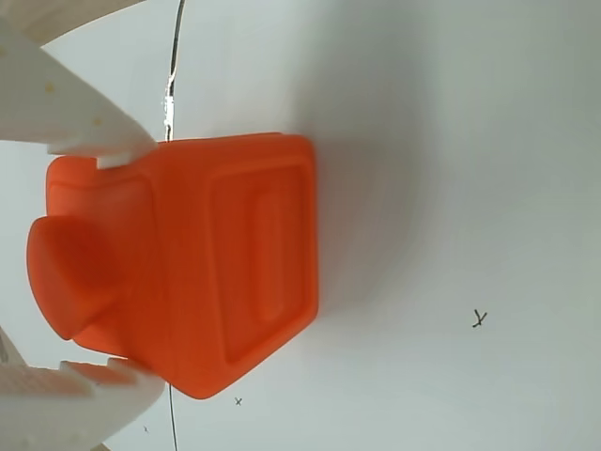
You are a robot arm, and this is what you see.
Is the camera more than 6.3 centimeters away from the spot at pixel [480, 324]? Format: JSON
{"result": true}
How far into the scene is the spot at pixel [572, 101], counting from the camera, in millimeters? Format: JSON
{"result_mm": 109}
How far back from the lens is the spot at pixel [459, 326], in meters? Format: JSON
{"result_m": 0.140}
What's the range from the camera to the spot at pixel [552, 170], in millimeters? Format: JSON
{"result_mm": 117}
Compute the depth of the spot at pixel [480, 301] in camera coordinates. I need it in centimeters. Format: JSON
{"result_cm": 13.5}
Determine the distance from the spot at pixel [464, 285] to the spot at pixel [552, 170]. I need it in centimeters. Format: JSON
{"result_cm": 5.0}
